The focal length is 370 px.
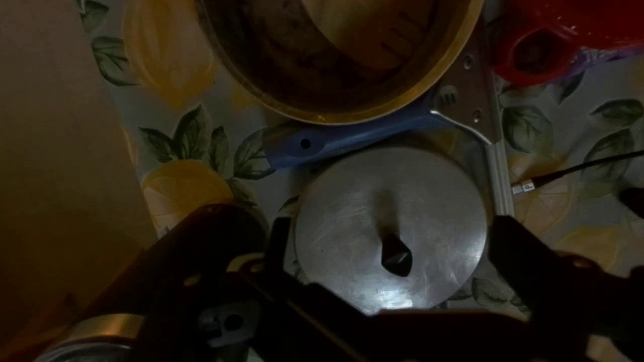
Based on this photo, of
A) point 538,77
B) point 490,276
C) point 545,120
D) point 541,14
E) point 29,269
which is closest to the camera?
point 541,14

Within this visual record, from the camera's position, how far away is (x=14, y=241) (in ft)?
3.78

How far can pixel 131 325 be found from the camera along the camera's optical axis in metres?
0.15

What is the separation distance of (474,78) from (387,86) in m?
0.06

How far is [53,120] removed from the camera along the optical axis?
102.9 cm

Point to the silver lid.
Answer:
(347, 216)

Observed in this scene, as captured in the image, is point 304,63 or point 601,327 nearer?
point 601,327

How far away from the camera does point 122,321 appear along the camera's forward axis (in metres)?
0.16

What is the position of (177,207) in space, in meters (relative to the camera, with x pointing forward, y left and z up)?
(0.306, 0.121, -0.020)

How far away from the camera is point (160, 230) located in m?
0.31

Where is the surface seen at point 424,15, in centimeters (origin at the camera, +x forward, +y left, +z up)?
(24.5, -6.7, 11.1)

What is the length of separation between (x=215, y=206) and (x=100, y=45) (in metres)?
0.14

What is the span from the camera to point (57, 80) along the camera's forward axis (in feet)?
3.26

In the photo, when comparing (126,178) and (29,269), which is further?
(29,269)

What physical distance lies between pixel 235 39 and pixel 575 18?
201 mm

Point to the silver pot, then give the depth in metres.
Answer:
(322, 118), 0.227 metres

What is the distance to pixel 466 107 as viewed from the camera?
25.4 cm

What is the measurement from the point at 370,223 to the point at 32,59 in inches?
44.17

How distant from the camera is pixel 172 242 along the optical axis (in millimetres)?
223

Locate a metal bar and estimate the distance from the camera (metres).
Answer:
(501, 175), 0.285 metres
